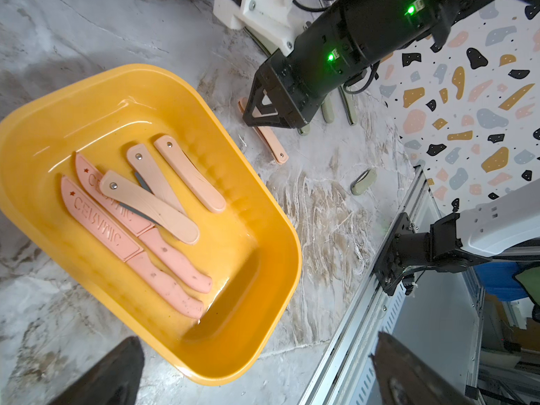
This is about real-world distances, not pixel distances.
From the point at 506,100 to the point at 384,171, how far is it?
0.284 metres

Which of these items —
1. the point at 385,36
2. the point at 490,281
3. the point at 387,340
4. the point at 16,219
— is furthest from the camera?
the point at 490,281

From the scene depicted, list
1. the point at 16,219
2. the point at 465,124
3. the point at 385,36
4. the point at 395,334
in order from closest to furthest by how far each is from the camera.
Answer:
the point at 16,219 → the point at 385,36 → the point at 395,334 → the point at 465,124

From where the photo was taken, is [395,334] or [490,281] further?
[490,281]

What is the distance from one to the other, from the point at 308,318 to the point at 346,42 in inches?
12.28

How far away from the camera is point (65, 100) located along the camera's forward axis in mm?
155

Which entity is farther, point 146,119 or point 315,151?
point 315,151

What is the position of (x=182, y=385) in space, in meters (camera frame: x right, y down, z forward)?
(-0.087, 0.170, 0.222)

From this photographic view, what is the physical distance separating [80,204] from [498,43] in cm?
76.5

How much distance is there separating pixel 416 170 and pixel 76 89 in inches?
30.38

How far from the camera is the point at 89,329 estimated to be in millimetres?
186

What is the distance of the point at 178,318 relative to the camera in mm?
226

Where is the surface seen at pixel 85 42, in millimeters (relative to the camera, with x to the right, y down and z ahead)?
(-180, -145, 226)

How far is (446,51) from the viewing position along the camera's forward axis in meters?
0.565

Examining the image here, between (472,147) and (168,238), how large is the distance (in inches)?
29.36

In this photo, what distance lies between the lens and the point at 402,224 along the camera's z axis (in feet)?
1.824

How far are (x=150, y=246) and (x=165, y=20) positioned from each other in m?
0.253

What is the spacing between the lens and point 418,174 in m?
0.697

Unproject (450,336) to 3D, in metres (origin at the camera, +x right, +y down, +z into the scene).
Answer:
(0.485, 0.338, 0.644)

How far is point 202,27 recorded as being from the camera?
31.7 cm

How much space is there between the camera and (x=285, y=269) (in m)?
0.266

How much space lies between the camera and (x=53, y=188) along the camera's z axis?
0.611ft

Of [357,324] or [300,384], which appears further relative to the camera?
[357,324]
